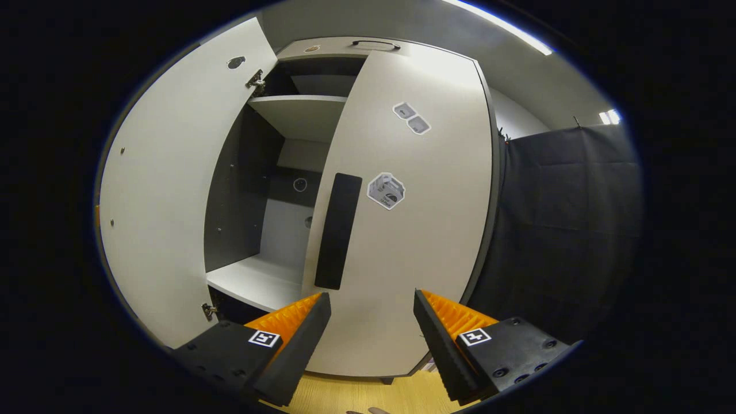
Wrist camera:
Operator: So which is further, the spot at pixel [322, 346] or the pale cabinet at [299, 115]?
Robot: The pale cabinet at [299, 115] lies farther out.
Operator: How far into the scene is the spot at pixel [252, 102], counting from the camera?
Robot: Close to 10.5 in.
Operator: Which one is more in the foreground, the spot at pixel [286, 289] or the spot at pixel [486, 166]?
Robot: The spot at pixel [486, 166].
